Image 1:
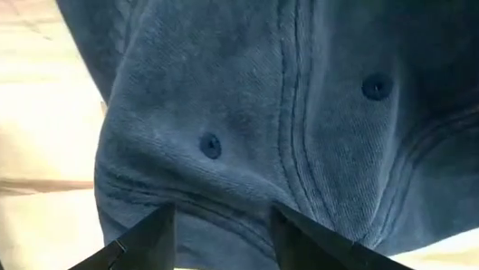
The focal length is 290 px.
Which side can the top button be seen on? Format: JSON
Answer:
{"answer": "right"}
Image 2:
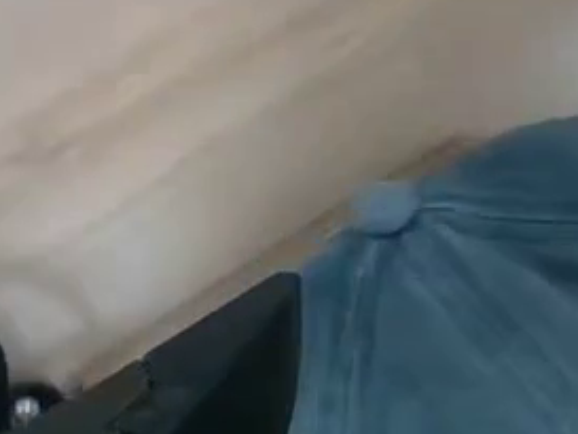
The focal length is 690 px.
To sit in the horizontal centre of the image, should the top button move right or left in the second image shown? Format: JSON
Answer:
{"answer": "left"}
